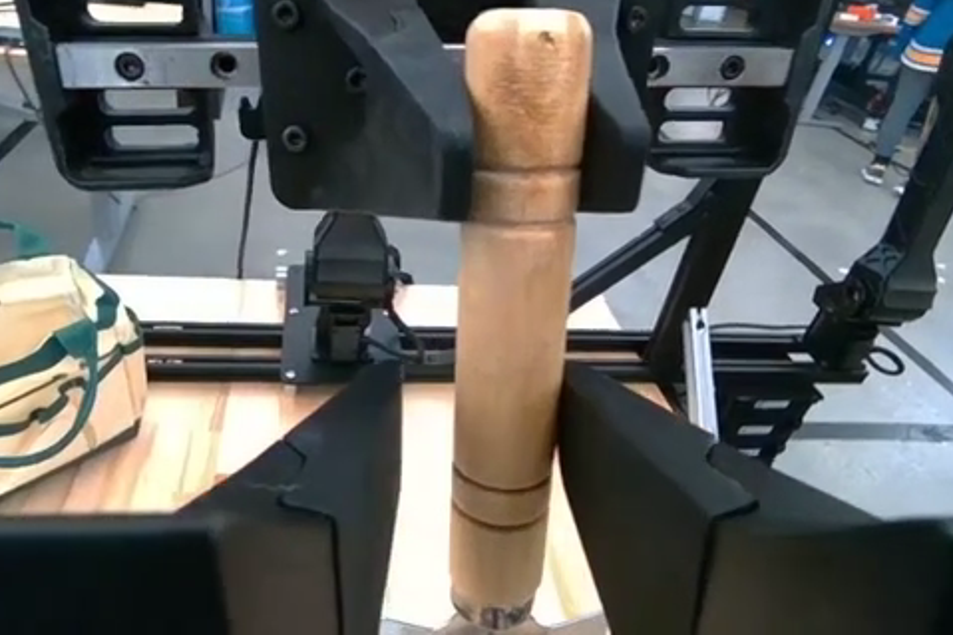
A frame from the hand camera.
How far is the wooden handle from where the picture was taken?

Roughly 0.087 m

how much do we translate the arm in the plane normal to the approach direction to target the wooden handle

0.001 m to the right, then 0.026 m up

